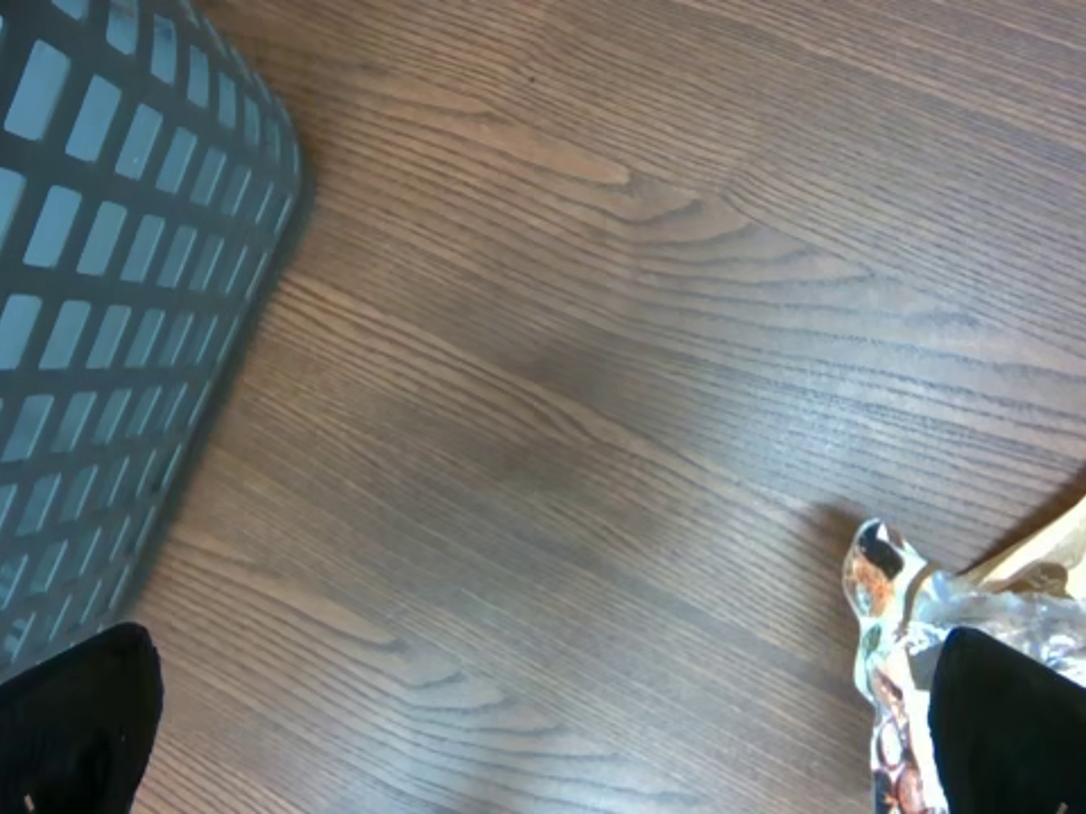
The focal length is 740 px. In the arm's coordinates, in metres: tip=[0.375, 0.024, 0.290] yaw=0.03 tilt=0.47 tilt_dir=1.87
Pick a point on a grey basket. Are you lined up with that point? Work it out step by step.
Grey basket: pixel (64, 184)
Going straight down, the gripper lands at: (610, 470)
Gap right in the image ≈ -0.171 m
Gap up in the image ≈ 0.105 m
Image right, in the arm's axes = (cos(yaw), sin(yaw)) = (cos(0.03), sin(0.03)) = (1.000, 0.030)
Image up, in the arm's axes = (-sin(yaw), cos(yaw)) = (-0.030, 1.000)
Move = gap right × image right + gap up × image up = -0.171 × (1.000, 0.030) + 0.105 × (-0.030, 1.000) = (-0.174, 0.100) m
New position = tip + move = (0.375, 0.024) + (-0.174, 0.100) = (0.201, 0.124) m
Distance to move = √((-0.174)² + 0.100²) = 0.201 m
Lined up (within 0.02 m)? 0.201 ≥ 0.02, so no
